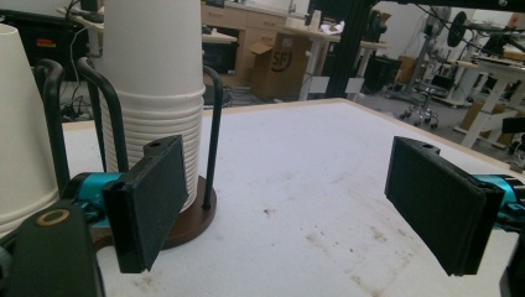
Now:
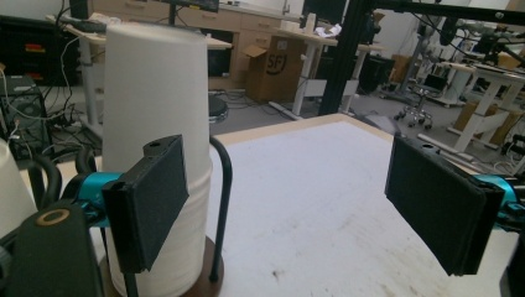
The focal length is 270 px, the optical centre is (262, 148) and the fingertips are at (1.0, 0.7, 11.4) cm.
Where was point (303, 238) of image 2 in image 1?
[297, 187]
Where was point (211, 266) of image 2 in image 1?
[203, 198]
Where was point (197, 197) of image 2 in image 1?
[190, 123]
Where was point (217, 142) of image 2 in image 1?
[211, 70]
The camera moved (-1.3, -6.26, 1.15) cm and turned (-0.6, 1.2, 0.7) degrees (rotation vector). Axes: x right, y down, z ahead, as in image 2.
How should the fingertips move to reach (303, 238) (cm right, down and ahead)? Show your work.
Match in image 1: (297, 187)
Lens distortion: small
Corrected for the turn = (297, 187) rotated by (0.6, -1.2, -0.7) degrees = (292, 184)
Parallax in y = 184 − 238 = -54 px
Pixels from centre = 184 − 148 = 36 px
Depth = (focal length × move down − pixels from centre × move ahead) ÷ parallax = (270 × (-6.26) − 36 × 1.15) ÷ (-54) = (-1690.2 − 41.4) ÷ (-54) = -1731.6 ÷ (-54) = 32.1 cm
Right of the camera = (x − centre x) × depth ÷ focal length = (303 − 262) × 32.1 ÷ 270 = 4.9 cm
Down from the camera = (y − centre y) × depth ÷ focal length = (238 − 148) × 32.1 ÷ 270 = 10.7 cm
Offset = (right, down, depth) − fingertips = (4.9, 10.7, 32.1) − (1.0, 0.7, 11.4) = (3.9, 10.0, 20.7) cm
Would closing now pinch that exact spot? no
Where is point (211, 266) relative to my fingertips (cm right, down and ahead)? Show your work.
Match in image 1: (203, 198)
Lens distortion: small
Corrected for the turn = (203, 198) rotated by (0.6, -1.2, -0.7) degrees = (198, 196)
Parallax in y = 196 − 266 = -70 px
Pixels from centre = 196 − 148 = 48 px
Depth = (focal length × move down − pixels from centre × move ahead) ÷ parallax = (270 × (-6.26) − 48 × 1.15) ÷ (-70) = (-1690.2 − 55.2) ÷ (-70) = -1745.4 ÷ (-70) = 24.9 cm
Right of the camera ≈ -4.8 cm
Down from the camera ≈ 11.1 cm
Offset = (right, down, depth) − fingertips = (-4.8, 11.1, 24.9) − (1.0, 0.7, 11.4) = (-5.8, 10.4, 13.5) cm
Would closing now pinch that exact spot? no
